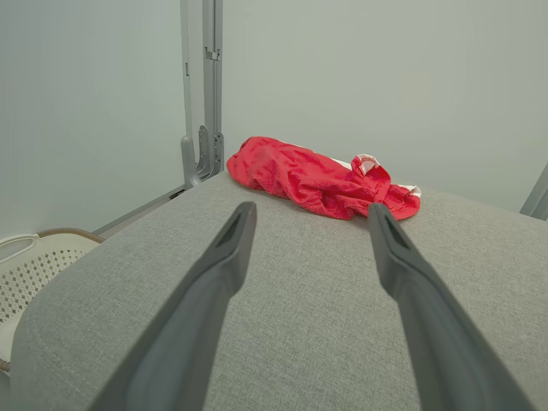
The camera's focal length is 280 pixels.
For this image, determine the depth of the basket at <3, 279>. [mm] ~594 mm
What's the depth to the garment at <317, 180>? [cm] ~36.9 cm
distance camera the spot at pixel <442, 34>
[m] ~0.603 m
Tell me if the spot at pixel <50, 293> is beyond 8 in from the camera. yes
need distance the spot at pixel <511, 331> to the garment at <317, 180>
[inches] ~10.1 in
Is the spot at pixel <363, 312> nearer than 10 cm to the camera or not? no
